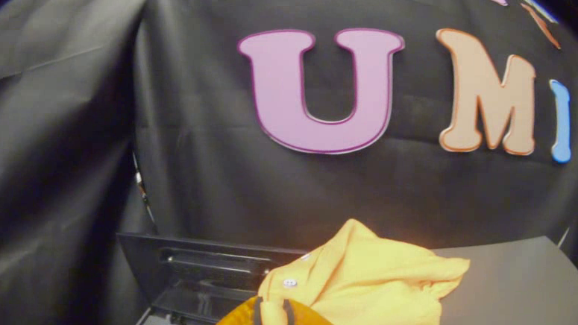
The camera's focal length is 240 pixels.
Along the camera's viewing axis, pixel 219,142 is 51.1 centimetres out.
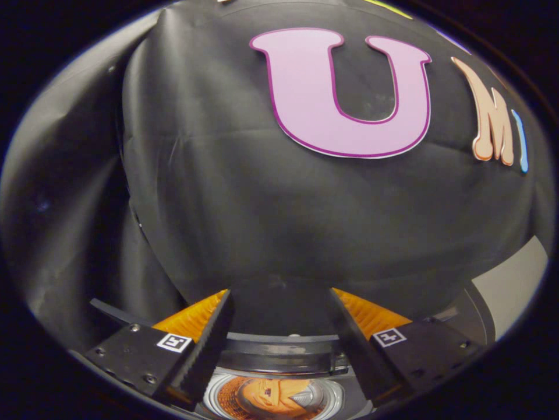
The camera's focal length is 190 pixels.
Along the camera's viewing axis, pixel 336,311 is 11.4 centimetres out.
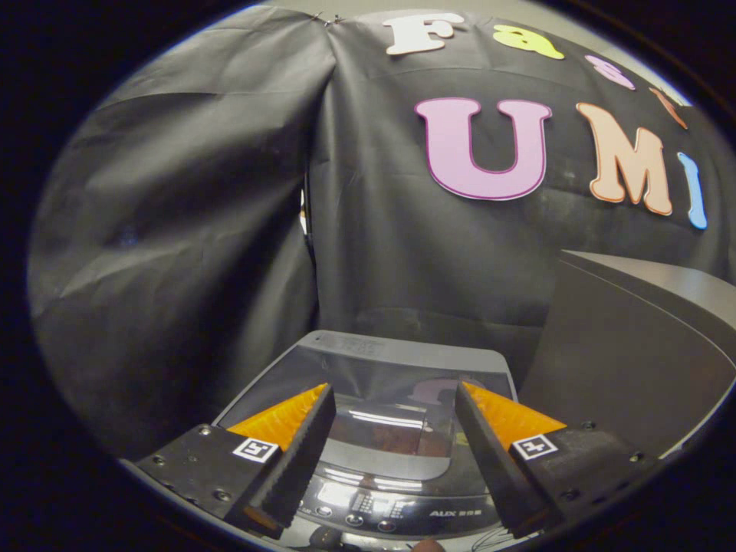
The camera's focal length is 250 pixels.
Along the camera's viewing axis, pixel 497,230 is 46.4 centimetres out.
